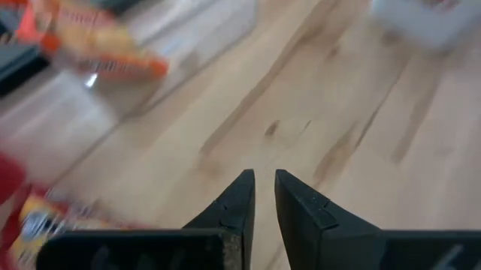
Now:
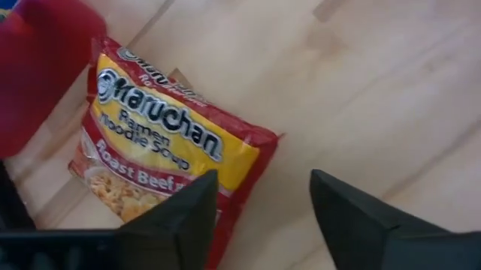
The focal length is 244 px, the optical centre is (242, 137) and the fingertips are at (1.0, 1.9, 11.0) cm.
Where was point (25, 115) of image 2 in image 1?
out of view
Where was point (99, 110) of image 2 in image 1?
[21, 249]
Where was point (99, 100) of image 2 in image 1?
[22, 240]
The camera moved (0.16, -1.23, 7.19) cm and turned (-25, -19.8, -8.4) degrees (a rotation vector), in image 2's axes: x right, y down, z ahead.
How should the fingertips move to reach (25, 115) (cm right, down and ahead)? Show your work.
In image 1: out of view, so can't triangulate
Estimated depth ≈ 20.8 cm
Right of the camera ≈ -18.8 cm
Down from the camera ≈ -1.9 cm
Offset = (right, down, depth) - fingertips = (-18.8, -1.9, 20.8) - (1.0, 1.9, 11.0) = (-19.8, -3.8, 9.8) cm
Between the fingers? no
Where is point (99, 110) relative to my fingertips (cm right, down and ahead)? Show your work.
In image 1: (21, 249)
Lens distortion: small
Without the rotation = (21, 249) rotated by (25, 19.8, 8.4) degrees = (147, 106)
Parallax in x = 147 - 99 = 48 px
Pixels from centre = 147 - 242 = -95 px
Depth = (focal length * move right - pixels from centre * move ahead) / parallax = (244 * 0.16 - (-95) * 7.19) / 48 = (39.04 - (-683.05)) / 48 = 722.09 / 48 = 15.0 cm
Right of the camera = (x - centre x) * depth / focal length = (99 - 242) * 15.0 / 244 = -8.8 cm
Down from the camera = (y - centre y) * depth / focal length = (110 - 137) * 15.0 / 244 = -1.7 cm
Offset = (right, down, depth) - fingertips = (-8.8, -1.7, 15.0) - (1.0, 1.9, 11.0) = (-9.8, -3.6, 4.0) cm
Between the fingers? no
